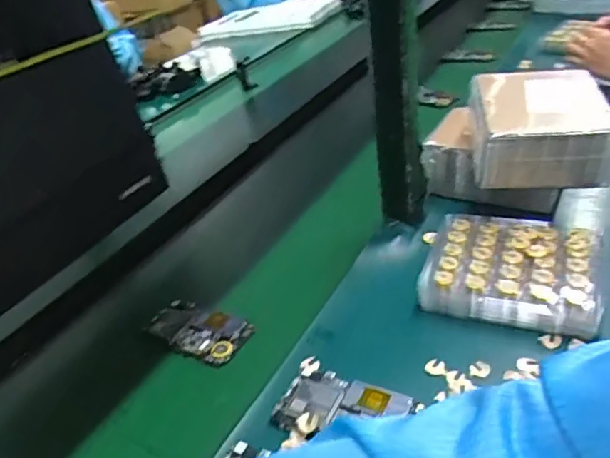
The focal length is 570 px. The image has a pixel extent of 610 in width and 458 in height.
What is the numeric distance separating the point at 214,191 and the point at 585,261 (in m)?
0.767

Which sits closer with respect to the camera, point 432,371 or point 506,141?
point 432,371

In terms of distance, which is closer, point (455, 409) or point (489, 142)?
point (455, 409)

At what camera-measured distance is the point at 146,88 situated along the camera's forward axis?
4.615ft

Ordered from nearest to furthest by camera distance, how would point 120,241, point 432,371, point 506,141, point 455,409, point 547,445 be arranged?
point 547,445 < point 455,409 < point 432,371 < point 506,141 < point 120,241

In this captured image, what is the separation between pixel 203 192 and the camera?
1174 millimetres

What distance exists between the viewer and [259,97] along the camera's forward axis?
4.473 ft

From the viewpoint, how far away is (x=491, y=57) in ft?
4.639

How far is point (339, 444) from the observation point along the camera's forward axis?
32.1 centimetres

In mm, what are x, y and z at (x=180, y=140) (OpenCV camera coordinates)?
(-305, -218, 1402)

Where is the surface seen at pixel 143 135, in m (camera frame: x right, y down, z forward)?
(-0.216, -0.125, 0.764)

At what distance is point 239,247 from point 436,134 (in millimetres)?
573

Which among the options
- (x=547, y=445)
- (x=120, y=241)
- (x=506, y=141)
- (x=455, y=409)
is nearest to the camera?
(x=547, y=445)

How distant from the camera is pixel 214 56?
2.094 metres

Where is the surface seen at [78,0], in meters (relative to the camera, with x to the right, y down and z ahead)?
(-0.257, -0.259, 0.648)

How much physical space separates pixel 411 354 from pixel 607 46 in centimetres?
78.4

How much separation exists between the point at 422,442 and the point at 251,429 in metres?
0.242

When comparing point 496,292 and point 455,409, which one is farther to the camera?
point 496,292

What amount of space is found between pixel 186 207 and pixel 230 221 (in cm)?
10.3

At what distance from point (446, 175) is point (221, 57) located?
4.871ft

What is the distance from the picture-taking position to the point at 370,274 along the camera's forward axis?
664 millimetres

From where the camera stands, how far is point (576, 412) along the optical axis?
0.844 ft

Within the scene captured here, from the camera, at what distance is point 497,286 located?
0.578 metres
